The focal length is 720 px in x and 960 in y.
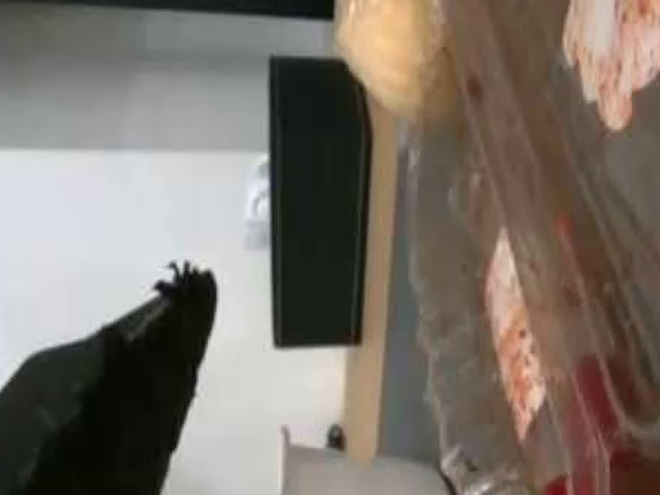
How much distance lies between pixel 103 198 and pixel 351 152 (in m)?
0.296

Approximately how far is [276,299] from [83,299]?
0.258 m

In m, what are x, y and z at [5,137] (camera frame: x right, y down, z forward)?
(-0.332, -0.085, 0.815)

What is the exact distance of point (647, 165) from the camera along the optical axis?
0.175m

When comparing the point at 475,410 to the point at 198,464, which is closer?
the point at 475,410

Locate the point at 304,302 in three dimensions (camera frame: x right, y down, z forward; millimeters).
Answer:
(-25, 43, 777)

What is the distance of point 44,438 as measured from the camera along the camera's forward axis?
0.087 meters

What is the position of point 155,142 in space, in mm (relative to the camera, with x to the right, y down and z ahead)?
(-189, -88, 840)

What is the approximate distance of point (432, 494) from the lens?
0.376 meters

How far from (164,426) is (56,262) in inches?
31.79

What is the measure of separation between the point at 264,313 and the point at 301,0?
0.295 metres

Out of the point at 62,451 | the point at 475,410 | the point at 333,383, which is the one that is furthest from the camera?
the point at 333,383

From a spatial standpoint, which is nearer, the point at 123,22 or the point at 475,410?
the point at 475,410

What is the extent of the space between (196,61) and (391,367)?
49.1cm

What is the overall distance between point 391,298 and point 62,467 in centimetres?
51.0

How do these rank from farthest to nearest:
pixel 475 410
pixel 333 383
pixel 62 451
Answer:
pixel 333 383 > pixel 475 410 > pixel 62 451

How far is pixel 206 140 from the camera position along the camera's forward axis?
0.850 metres

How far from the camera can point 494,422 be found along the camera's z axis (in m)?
0.247

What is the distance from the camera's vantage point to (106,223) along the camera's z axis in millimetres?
852

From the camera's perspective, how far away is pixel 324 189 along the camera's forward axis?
723 mm

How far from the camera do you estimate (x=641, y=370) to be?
0.546 ft

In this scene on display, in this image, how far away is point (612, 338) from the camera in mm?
175
